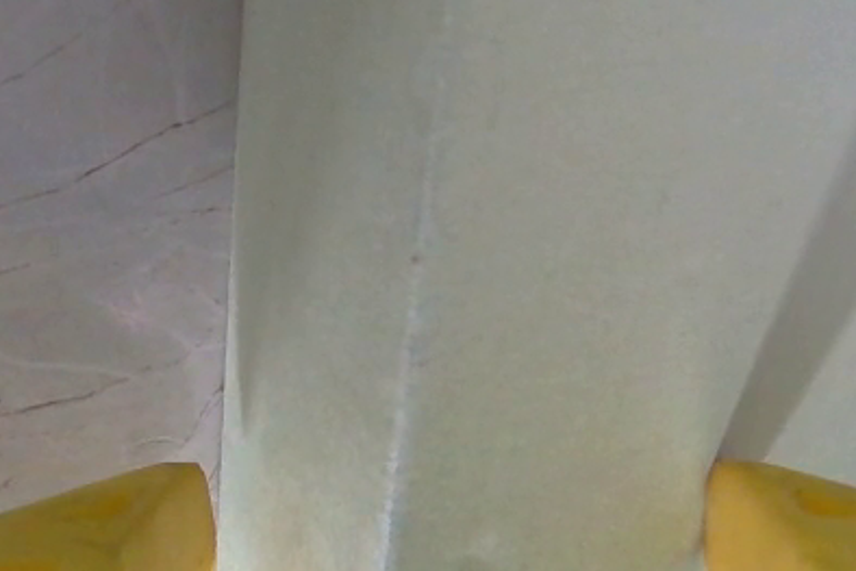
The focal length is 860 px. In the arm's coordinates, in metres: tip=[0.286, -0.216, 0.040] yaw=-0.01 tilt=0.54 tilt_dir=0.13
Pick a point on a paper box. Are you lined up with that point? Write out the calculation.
Paper box: pixel (505, 142)
Going straight down, the gripper lands at: (455, 509)
Error right in the image: about -0.004 m
Error up in the image: about 0.047 m
Image right, in the arm's axes = (cos(yaw), sin(yaw)) = (cos(-0.01), sin(-0.01)) = (1.000, -0.010)
Image up, in the arm's axes = (-sin(yaw), cos(yaw)) = (0.010, 1.000)
Move = error right * image right + error up * image up = -0.004 * (1.000, -0.010) + 0.047 * (0.010, 1.000) = (-0.004, 0.047) m
Goal = tip + move = (0.286, -0.216) + (-0.004, 0.047) = (0.282, -0.169) m
Length of the move = sqrt((-0.004)^2 + 0.047^2) = 0.047 m
Lined up (within 0.02 m)? 0.047 >= 0.02, so no
